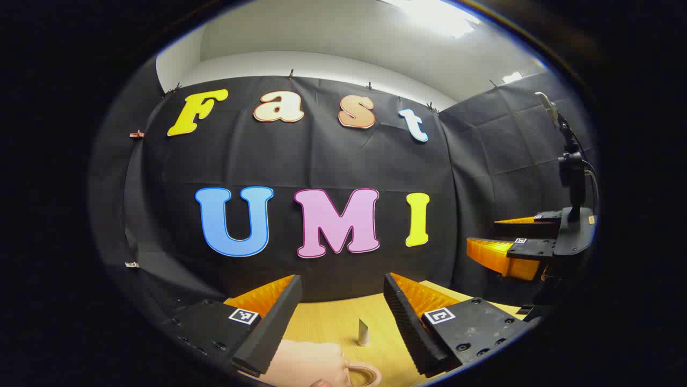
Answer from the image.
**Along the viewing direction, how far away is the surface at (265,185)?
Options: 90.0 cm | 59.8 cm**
59.8 cm

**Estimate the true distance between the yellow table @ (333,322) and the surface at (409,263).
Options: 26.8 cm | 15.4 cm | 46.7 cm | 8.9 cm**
46.7 cm

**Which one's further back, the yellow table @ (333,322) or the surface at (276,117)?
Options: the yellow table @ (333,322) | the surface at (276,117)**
the surface at (276,117)

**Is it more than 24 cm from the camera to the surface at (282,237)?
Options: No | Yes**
Yes

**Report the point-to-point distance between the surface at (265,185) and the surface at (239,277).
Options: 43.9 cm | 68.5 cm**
43.9 cm

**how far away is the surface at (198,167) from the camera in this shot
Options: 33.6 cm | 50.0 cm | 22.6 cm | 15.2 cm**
50.0 cm

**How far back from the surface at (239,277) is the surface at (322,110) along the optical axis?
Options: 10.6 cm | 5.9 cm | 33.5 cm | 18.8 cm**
18.8 cm

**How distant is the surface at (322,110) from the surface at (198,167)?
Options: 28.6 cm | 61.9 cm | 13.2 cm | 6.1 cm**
61.9 cm

